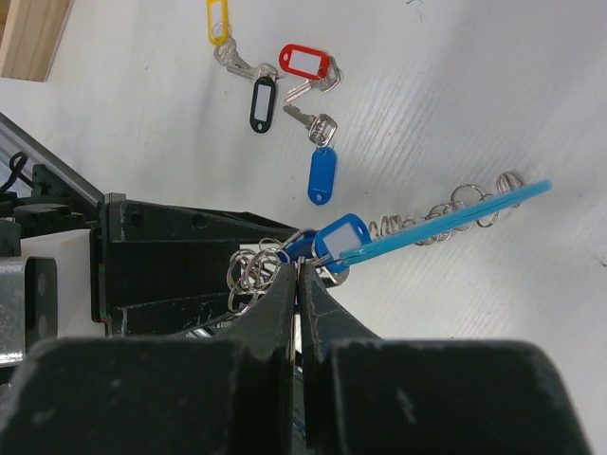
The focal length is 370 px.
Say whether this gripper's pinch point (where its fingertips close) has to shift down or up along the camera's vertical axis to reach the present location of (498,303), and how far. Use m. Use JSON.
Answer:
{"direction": "down", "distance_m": 0.036}

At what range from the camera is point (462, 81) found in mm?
243

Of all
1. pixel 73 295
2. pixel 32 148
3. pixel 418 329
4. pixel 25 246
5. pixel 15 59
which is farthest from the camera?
pixel 32 148

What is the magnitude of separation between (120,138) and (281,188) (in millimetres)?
234

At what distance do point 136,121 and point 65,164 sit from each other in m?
0.18

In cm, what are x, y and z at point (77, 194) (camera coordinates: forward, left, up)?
(49.3, 30.3, 4.6)

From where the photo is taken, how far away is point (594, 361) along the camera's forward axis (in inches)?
9.23

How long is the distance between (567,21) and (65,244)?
0.964 ft

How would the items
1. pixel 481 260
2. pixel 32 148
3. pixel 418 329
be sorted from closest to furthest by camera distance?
pixel 481 260
pixel 418 329
pixel 32 148

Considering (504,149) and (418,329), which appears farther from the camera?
(418,329)

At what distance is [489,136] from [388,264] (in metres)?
0.12

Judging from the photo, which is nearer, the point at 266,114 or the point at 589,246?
the point at 589,246

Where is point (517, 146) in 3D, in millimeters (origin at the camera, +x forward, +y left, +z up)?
(234, -136, 53)

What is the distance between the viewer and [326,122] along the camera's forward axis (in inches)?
11.75

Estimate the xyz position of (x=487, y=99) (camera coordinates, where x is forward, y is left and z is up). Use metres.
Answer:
(0.237, -0.119, 0.084)

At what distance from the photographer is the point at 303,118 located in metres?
0.31

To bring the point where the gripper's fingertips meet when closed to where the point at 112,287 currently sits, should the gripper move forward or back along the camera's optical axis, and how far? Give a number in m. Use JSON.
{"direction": "forward", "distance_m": 0.031}

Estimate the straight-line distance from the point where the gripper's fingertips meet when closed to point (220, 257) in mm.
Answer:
84

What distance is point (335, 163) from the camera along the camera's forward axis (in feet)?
0.99

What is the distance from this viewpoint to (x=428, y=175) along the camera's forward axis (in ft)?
0.87

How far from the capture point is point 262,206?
0.35m

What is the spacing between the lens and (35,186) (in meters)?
0.53

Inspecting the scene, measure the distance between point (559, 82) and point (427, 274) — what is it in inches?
5.83

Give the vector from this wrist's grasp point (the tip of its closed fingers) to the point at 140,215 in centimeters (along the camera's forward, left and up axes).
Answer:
(3.5, 7.9, 2.3)

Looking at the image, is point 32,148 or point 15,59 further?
point 32,148

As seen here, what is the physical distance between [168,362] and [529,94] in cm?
26.3

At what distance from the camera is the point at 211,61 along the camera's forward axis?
34.6 cm
